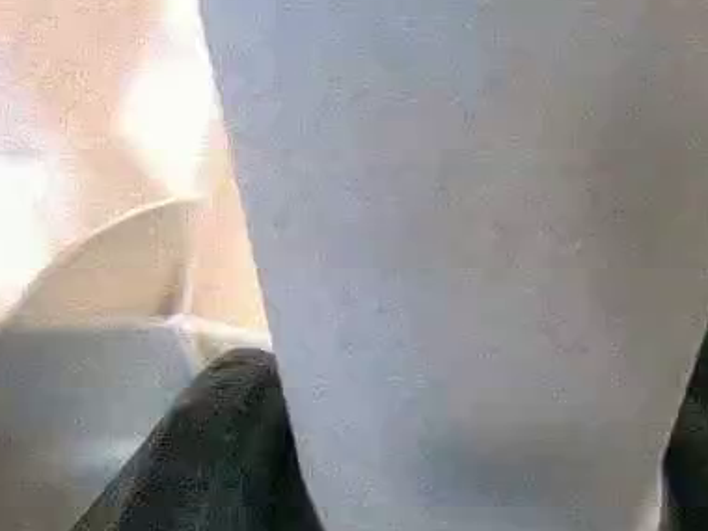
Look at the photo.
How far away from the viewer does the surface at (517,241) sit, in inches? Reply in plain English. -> The picture puts the surface at (517,241) at a depth of 1.9 in.
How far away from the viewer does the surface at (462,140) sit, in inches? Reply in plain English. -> In this image, the depth of the surface at (462,140) is roughly 1.8 in.
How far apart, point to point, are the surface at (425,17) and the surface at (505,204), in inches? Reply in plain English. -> The surface at (505,204) lies at a distance from the surface at (425,17) of about 0.5 in.
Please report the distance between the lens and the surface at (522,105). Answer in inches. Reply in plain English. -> The distance from the camera to the surface at (522,105) is 1.7 in.
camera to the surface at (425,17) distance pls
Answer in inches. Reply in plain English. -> From the lens, the surface at (425,17) is about 1.7 in away.
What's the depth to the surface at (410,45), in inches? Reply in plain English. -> Along the camera's viewing axis, the surface at (410,45) is 1.7 in out.
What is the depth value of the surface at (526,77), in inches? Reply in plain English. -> From the lens, the surface at (526,77) is about 1.7 in away.
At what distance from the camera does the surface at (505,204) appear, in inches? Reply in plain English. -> The distance between the lens and the surface at (505,204) is 1.9 in.
